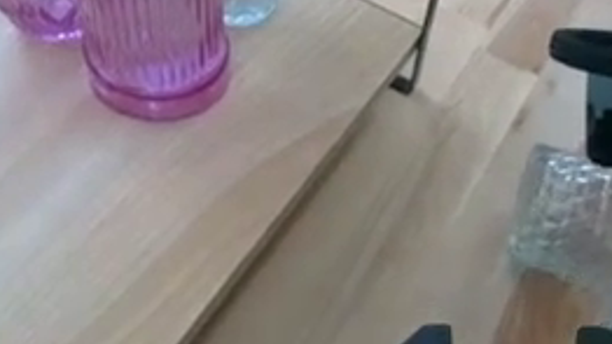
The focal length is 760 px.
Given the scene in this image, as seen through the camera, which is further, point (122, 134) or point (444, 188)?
point (444, 188)

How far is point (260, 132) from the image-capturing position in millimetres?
375

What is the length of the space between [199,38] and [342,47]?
87mm

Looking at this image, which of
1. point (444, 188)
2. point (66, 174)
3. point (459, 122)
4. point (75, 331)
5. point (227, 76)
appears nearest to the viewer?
point (75, 331)

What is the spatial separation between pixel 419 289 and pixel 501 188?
8.5 cm

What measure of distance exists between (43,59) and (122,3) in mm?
83

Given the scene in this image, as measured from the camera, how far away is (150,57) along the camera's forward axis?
35.0 cm

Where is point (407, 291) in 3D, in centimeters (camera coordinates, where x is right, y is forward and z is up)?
(5.1, 37.5, -6.0)

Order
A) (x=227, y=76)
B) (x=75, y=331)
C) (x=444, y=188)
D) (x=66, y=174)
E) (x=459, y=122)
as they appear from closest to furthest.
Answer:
(x=75, y=331)
(x=66, y=174)
(x=227, y=76)
(x=444, y=188)
(x=459, y=122)

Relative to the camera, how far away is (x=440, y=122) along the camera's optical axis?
0.447 m

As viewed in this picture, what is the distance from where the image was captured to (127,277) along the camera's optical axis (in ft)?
1.064

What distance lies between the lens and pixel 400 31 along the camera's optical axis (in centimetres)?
42.3

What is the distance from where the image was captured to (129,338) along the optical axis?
307 mm

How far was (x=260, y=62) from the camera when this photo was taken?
0.403 meters

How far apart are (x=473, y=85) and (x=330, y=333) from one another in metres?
0.193

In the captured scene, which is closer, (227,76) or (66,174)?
(66,174)

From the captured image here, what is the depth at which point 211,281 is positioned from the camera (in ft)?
1.066

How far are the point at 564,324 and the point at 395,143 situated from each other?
0.140m

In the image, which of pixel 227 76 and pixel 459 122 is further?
pixel 459 122

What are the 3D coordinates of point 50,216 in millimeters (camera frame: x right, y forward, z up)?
(-104, 340, -19)

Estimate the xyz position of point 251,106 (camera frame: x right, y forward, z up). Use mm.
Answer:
(-25, 385, 31)

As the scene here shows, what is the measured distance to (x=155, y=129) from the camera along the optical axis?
0.372m
